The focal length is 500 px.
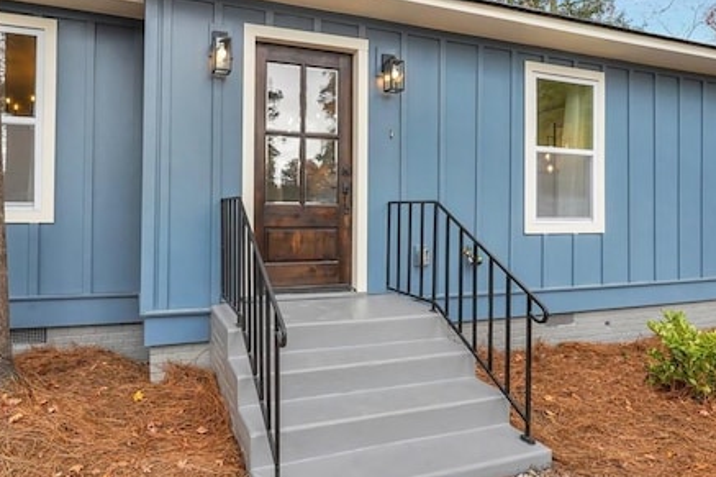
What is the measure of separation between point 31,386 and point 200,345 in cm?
108

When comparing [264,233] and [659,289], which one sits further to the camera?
[659,289]

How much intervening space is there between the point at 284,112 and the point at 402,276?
1.64 m

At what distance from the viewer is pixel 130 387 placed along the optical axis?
10.5ft

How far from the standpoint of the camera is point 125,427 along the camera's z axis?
2.70 metres

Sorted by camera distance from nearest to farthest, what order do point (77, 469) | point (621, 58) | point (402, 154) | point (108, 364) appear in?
point (77, 469) → point (108, 364) → point (402, 154) → point (621, 58)

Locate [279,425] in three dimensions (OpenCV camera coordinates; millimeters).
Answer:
(-358, 818, 2239)

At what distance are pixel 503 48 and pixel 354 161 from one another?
1.88m

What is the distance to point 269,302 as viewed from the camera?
2299mm

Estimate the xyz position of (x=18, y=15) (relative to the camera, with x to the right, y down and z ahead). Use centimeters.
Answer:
(-255, -167, 342)

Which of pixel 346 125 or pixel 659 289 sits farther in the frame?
pixel 659 289

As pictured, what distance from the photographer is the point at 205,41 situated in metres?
3.43

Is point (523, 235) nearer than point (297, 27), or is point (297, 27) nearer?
point (297, 27)

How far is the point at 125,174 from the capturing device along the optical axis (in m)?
3.82

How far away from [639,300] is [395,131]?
10.7ft

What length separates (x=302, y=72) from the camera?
12.7 ft

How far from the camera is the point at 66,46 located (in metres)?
3.57

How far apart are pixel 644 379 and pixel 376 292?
2136 millimetres

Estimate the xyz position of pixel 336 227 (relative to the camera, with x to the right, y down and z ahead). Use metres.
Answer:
(-0.19, -0.10, 4.04)

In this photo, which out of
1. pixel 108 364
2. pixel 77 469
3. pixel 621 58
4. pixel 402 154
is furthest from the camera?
pixel 621 58

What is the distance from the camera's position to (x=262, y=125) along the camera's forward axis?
375 cm

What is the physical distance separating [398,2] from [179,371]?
3.15 meters

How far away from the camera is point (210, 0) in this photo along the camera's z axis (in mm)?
3427
